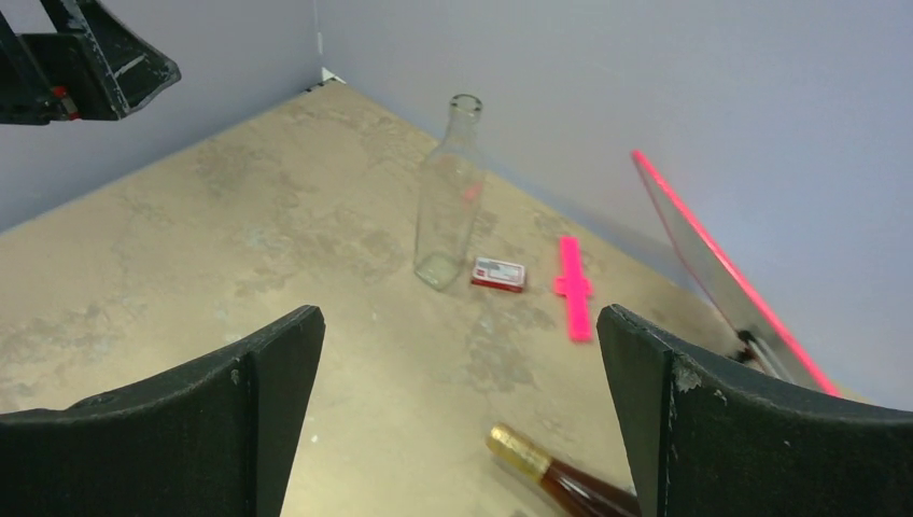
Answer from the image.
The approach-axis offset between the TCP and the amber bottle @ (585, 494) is 1.9 centimetres.
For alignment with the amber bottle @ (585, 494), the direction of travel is right.
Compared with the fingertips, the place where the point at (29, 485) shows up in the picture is lower.
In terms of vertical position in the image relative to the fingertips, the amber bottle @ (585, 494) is further down.
